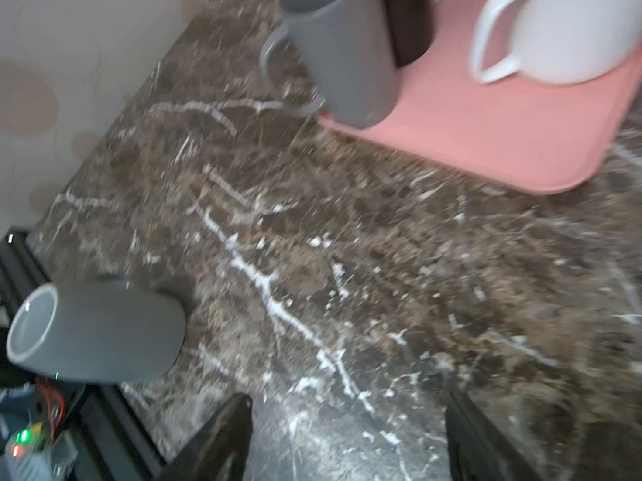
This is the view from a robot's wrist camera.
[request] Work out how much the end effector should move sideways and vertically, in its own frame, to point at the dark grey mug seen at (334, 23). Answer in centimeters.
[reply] 0.6 centimeters left, 12.4 centimeters up
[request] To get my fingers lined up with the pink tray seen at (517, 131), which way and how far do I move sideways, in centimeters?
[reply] 14.6 centimeters right
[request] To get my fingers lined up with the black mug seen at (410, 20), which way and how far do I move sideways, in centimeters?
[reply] 6.4 centimeters right
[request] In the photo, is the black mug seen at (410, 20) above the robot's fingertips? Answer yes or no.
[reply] yes
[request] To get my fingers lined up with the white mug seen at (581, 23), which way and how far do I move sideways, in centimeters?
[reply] 16.3 centimeters right
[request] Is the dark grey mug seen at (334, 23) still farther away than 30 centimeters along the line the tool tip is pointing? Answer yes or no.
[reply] no
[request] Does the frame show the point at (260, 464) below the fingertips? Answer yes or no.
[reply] yes
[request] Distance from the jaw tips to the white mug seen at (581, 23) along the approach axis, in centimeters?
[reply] approximately 17.8 centimeters
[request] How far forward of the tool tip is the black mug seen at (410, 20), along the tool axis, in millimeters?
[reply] approximately 278 millimeters
